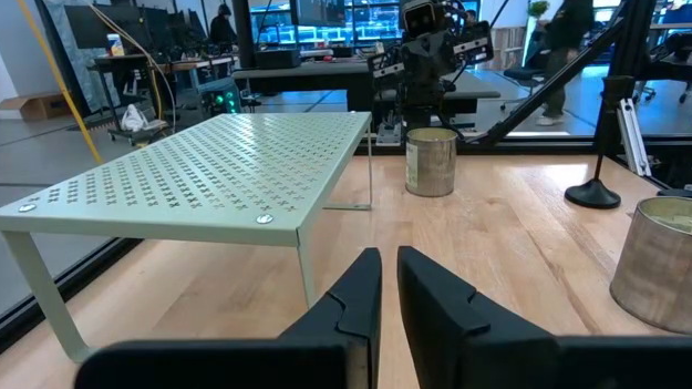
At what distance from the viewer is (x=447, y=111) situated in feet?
3.410

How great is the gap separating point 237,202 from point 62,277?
273 millimetres

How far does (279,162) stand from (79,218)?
144 millimetres

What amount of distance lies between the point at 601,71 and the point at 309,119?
1.967 feet

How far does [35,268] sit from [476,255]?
0.395 metres

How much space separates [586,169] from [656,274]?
0.392 metres

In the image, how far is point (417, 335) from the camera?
0.084 metres

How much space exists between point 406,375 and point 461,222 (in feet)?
0.824

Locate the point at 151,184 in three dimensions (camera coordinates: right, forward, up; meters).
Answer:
(-0.148, 0.273, 0.008)

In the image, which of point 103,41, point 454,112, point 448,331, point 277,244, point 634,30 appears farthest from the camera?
point 103,41

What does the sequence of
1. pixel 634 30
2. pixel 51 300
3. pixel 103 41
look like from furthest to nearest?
pixel 103 41 > pixel 634 30 > pixel 51 300

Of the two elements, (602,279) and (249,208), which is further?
(602,279)

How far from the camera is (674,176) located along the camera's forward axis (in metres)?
0.671

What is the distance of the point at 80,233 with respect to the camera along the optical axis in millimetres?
228

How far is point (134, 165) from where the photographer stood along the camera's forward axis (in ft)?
1.050

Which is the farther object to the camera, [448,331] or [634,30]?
[634,30]

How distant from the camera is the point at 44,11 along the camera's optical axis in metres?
3.912

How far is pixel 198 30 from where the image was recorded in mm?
4429

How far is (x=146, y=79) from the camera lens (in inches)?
165.23

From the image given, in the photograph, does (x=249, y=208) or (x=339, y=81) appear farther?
(x=339, y=81)

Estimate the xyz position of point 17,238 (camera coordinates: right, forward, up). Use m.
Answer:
(-0.224, 0.246, -0.030)

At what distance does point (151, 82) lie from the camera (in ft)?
13.512

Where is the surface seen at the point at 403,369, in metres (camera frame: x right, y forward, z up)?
(0.044, 0.269, -0.132)
